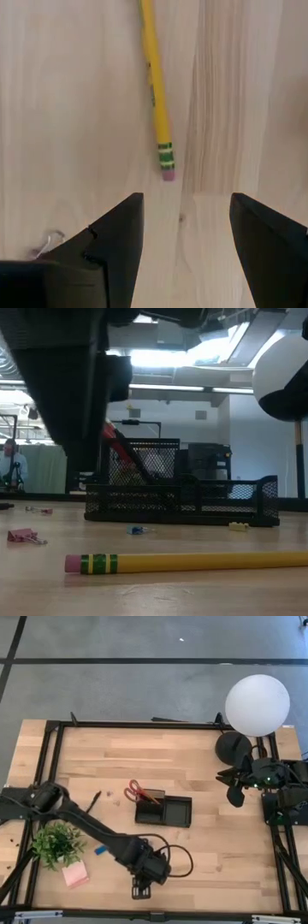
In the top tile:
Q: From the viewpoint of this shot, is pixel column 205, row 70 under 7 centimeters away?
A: No.
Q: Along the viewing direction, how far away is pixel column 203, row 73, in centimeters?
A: Approx. 14.9 centimeters.
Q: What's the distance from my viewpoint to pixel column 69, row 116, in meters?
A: Approx. 0.139 meters.
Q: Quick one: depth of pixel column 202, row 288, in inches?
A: Approx. 6.8 inches.
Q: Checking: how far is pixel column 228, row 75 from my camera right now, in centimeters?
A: Approx. 15.3 centimeters.
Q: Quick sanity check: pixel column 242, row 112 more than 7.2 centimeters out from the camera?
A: Yes.
